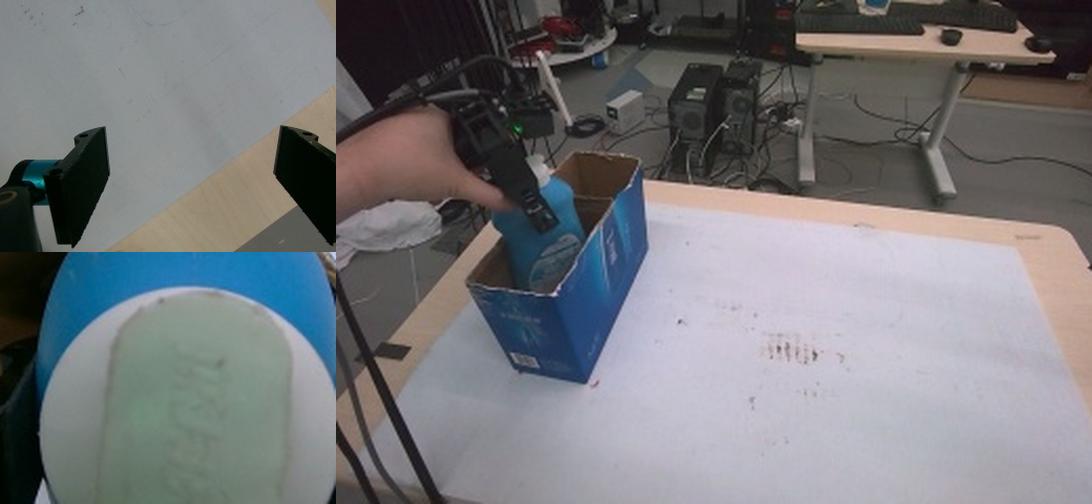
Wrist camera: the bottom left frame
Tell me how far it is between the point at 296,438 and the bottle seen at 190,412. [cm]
They're about 1.6 cm apart.

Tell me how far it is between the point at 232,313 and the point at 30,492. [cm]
They're about 5.3 cm apart.

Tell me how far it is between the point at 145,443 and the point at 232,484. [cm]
They're about 1.4 cm apart.

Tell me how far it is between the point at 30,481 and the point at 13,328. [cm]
They're about 11.0 cm apart.

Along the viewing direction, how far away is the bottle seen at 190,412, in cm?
Somewhere near 6.7 cm.

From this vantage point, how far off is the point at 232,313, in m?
0.065 m.

